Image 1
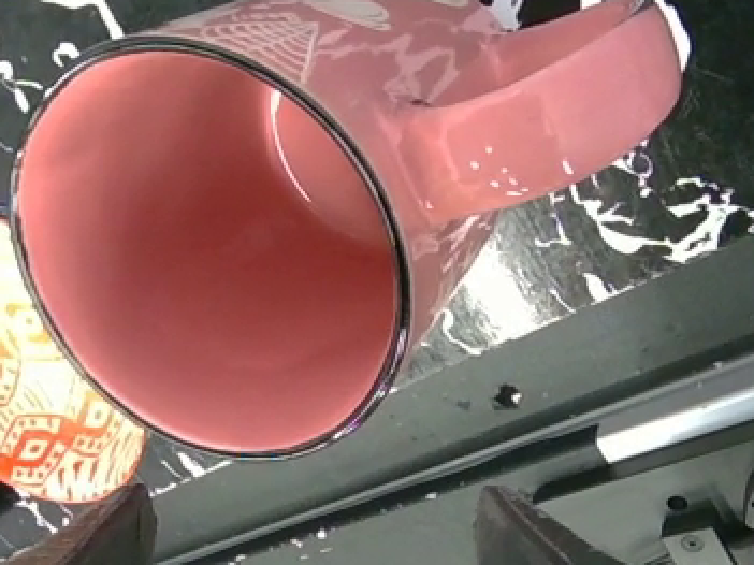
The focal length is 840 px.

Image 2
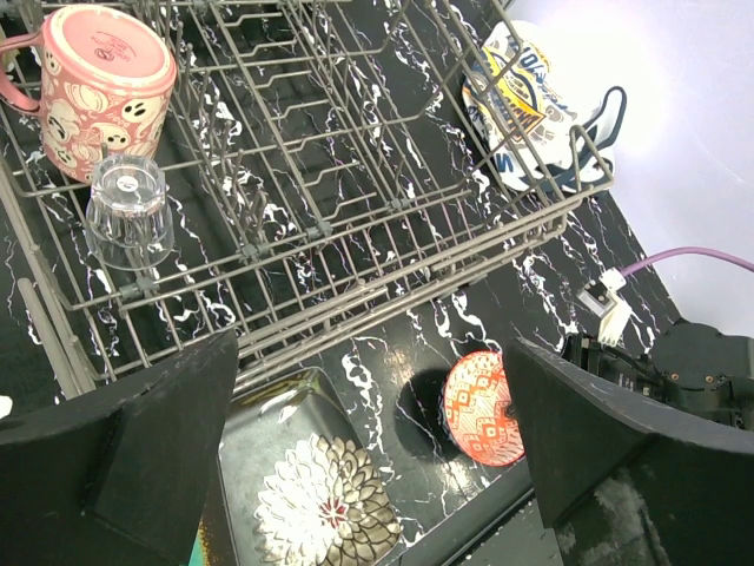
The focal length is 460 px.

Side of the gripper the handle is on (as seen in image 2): left
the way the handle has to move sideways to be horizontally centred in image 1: left.
